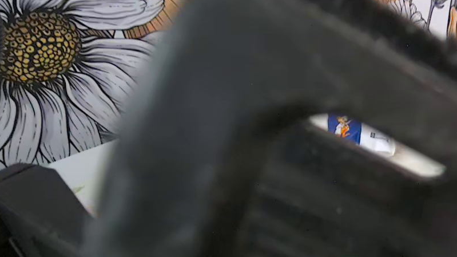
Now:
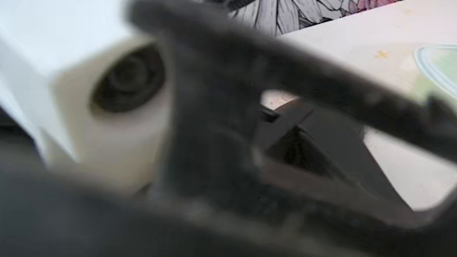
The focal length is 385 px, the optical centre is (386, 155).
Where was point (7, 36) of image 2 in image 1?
moved
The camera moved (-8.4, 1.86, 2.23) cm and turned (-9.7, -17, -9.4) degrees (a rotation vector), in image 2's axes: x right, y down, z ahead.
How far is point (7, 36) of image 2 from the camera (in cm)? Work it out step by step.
In image 1: it moved, so can't triangulate
Depth ≈ 6.4 cm
